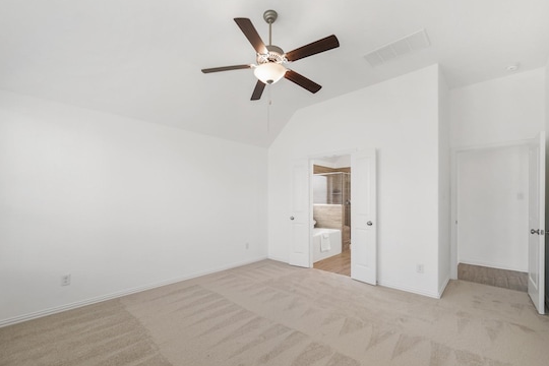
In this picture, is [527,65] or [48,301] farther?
[527,65]

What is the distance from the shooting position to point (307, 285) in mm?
3803

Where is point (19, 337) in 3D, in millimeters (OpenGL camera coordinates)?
(-2485, -1500, -2211)

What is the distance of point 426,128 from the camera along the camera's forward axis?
11.8 ft

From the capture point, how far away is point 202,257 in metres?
4.27

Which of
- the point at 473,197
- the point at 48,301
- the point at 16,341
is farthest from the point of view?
the point at 473,197

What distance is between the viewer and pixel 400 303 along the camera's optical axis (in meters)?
3.19

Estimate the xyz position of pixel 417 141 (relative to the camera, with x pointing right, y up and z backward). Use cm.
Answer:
(196, 56, -367)

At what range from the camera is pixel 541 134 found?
3034 millimetres

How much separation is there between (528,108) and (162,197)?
5.38m

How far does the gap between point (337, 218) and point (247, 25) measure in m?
5.17

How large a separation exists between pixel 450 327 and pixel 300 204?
2838mm

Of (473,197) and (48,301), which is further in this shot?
(473,197)

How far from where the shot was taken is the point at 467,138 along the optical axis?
4.14 meters

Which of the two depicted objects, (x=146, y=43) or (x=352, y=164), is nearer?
(x=146, y=43)

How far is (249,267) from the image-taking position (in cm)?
470

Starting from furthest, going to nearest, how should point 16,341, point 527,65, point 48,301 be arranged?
1. point 527,65
2. point 48,301
3. point 16,341

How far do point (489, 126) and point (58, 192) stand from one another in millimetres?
5932

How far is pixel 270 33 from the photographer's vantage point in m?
2.49

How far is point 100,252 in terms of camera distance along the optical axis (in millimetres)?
3117

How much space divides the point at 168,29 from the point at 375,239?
3752mm

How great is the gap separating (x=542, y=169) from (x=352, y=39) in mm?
2558

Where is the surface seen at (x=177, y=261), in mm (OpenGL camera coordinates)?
(-1588, -1281, -3907)
